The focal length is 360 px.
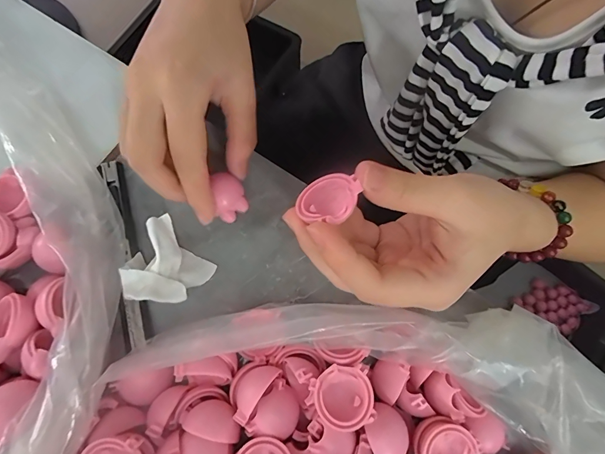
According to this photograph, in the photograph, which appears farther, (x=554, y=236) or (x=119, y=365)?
(x=554, y=236)

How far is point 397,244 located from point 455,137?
111 millimetres

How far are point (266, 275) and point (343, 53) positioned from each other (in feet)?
1.14

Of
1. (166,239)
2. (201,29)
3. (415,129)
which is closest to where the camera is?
(201,29)

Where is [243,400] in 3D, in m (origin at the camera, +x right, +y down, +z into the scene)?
(-0.030, 0.088, 0.180)

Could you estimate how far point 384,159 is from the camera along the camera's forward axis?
39.5 centimetres

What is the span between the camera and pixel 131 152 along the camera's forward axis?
19.5 centimetres

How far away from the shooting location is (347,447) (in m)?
0.18

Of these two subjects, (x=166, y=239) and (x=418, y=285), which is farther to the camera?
(x=166, y=239)

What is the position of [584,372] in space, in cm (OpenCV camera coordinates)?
(14.3, 7.4, 18.1)

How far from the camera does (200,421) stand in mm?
180

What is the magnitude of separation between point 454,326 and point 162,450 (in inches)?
6.30

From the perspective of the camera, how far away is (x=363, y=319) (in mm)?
188

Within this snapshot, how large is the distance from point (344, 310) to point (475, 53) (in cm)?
17.3

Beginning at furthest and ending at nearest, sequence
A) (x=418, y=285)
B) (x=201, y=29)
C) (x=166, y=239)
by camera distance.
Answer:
(x=166, y=239)
(x=201, y=29)
(x=418, y=285)

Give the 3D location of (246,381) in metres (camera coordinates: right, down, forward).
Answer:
(-0.030, 0.081, 0.187)

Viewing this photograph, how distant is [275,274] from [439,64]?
17.8cm

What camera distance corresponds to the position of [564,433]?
7.07 inches

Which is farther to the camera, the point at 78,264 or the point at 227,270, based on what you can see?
the point at 227,270

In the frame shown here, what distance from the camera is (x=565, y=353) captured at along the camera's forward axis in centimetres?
18.5

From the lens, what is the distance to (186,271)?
0.728 ft

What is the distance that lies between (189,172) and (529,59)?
0.20 m

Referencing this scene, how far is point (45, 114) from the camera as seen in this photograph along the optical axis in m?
0.23
